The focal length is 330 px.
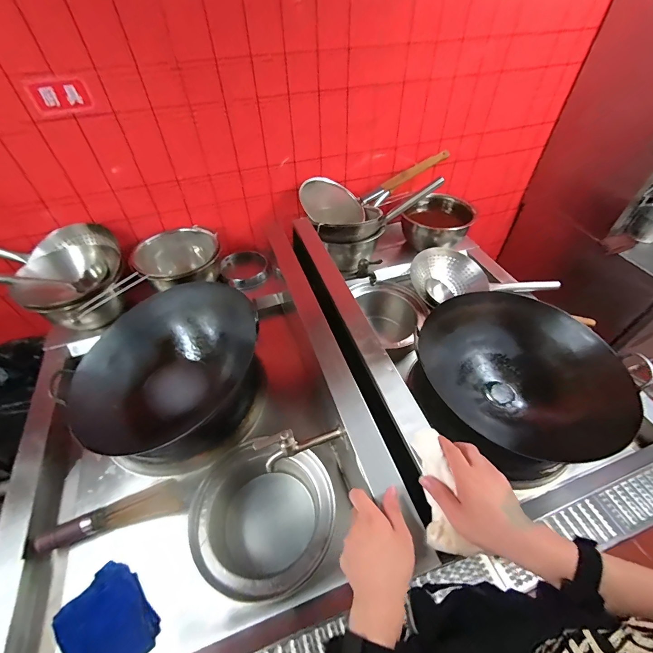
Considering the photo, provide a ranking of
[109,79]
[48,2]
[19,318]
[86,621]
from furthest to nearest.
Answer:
[19,318]
[109,79]
[48,2]
[86,621]

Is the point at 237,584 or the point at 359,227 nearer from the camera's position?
the point at 237,584

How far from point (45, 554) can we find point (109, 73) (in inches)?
46.24

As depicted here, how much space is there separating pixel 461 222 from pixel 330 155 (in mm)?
670

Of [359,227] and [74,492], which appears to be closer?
[74,492]

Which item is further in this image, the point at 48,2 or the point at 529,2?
the point at 529,2

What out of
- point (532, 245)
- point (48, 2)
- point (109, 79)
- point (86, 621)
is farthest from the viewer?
point (532, 245)

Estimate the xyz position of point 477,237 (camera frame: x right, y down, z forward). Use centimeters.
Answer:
(84.4, -50.1, 182.9)

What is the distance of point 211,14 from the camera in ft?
2.86

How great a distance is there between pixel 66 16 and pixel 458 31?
1185mm

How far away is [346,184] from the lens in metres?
1.33

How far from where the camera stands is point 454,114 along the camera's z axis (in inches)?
53.21

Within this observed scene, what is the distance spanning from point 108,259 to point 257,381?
2.122 feet

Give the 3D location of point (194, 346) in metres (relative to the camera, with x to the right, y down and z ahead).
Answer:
(-0.375, 0.056, 0.925)

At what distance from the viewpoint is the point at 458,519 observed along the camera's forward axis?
0.41 metres

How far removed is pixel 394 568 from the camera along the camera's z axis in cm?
40.2

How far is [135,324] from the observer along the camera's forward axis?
907 mm

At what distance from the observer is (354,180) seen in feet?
4.38

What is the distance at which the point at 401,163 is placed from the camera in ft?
4.56

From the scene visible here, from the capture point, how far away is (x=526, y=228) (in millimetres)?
1837

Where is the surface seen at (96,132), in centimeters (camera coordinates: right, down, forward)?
(-66.5, -56.2, 94.3)

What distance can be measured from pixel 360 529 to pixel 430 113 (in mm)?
1460

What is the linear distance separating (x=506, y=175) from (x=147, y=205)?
173.1 centimetres
